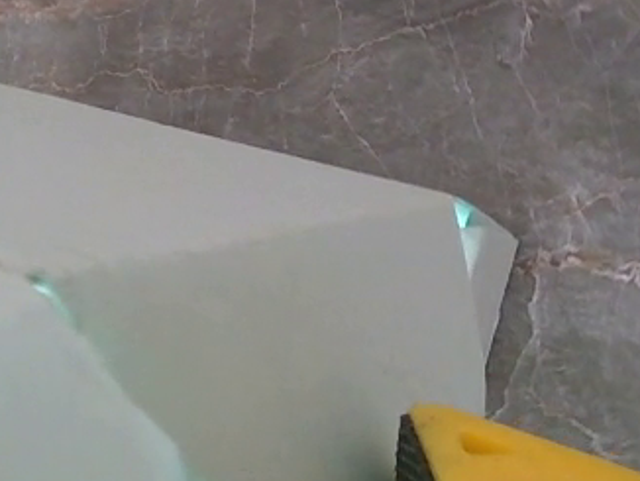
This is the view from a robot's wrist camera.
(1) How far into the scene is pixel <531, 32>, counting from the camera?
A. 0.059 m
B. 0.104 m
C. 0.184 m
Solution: C
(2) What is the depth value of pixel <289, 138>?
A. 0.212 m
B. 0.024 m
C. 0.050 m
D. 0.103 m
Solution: A
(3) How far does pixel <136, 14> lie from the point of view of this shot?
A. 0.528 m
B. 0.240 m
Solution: B
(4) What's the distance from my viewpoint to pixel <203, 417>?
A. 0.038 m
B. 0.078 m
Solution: B
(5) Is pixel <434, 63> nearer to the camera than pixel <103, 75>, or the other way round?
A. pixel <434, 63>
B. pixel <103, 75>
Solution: A
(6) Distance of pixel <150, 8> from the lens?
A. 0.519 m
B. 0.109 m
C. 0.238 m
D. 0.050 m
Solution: C
